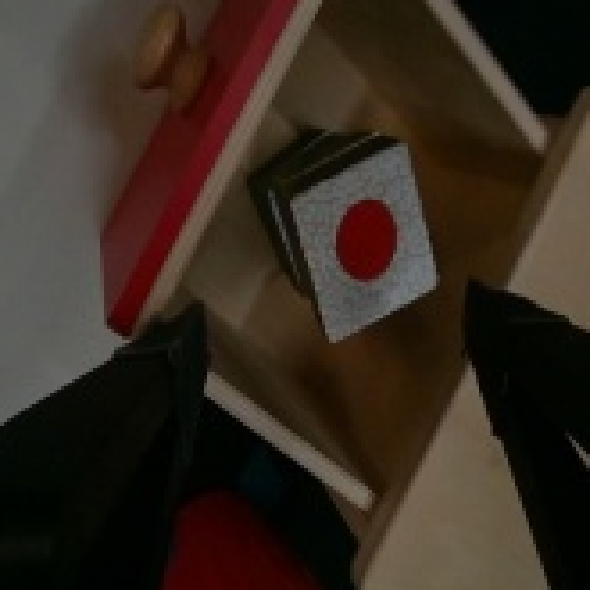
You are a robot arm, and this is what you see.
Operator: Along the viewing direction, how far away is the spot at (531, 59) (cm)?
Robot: 31.0 centimetres.
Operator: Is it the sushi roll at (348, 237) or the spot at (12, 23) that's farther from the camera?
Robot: The spot at (12, 23).
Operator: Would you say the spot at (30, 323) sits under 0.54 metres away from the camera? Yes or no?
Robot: Yes.
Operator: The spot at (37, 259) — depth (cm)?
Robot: 23.2 centimetres.
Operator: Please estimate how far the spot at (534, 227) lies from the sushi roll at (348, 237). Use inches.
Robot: 2.7 inches.
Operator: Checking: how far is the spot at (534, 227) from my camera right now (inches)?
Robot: 7.6 inches.
